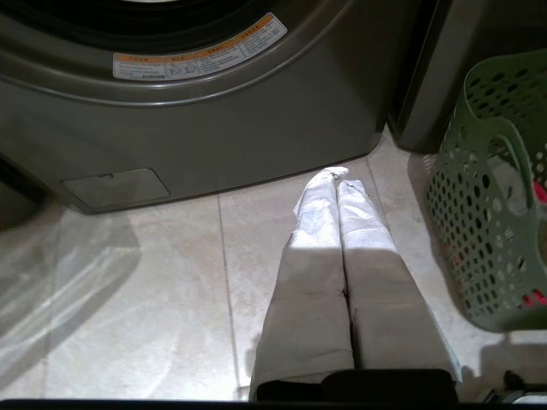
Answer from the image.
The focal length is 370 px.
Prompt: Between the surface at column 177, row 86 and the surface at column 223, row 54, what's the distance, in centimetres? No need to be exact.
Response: 8 cm

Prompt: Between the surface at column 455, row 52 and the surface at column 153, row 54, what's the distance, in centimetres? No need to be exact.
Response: 45 cm

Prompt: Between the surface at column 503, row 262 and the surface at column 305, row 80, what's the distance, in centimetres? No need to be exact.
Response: 37 cm

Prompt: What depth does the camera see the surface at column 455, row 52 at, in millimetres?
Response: The camera is 556 mm from the surface at column 455, row 52.

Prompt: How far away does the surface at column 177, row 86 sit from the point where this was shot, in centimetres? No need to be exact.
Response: About 54 cm.

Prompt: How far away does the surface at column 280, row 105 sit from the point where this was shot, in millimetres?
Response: I'd say 590 mm.

